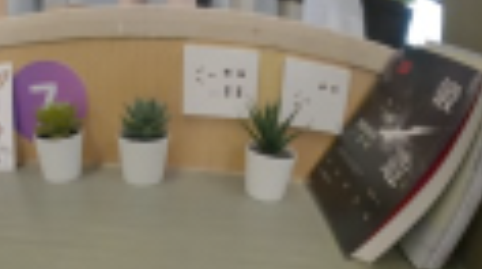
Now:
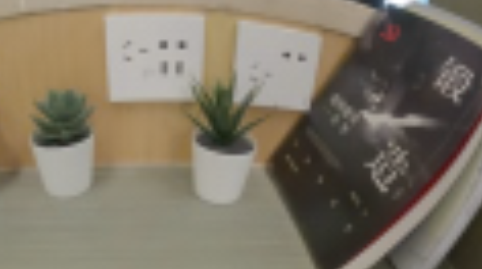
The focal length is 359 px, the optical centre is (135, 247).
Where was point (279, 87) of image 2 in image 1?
[316, 112]
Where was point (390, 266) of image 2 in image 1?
[402, 256]
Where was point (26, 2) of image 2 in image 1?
[123, 27]
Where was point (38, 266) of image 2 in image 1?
[117, 227]
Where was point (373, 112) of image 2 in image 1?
[388, 129]
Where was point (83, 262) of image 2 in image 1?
[154, 228]
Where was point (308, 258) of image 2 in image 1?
[335, 245]
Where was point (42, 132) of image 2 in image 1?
[127, 129]
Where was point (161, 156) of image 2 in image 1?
[219, 165]
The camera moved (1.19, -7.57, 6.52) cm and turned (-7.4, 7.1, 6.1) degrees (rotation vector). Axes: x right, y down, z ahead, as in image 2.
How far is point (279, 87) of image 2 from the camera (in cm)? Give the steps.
Match in image 1: (316, 112)
Lens distortion: too large to triangulate
Estimated depth ~ 31.2 cm
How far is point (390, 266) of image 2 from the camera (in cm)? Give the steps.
Match in image 1: (402, 256)
Lens distortion: too large to triangulate
Estimated depth ~ 26.8 cm
